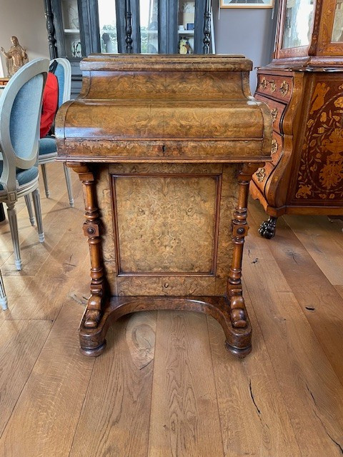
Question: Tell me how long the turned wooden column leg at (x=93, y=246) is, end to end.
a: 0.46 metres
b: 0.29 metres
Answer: a: 0.46 metres

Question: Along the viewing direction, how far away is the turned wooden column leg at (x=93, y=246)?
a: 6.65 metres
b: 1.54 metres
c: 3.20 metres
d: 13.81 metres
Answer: b: 1.54 metres

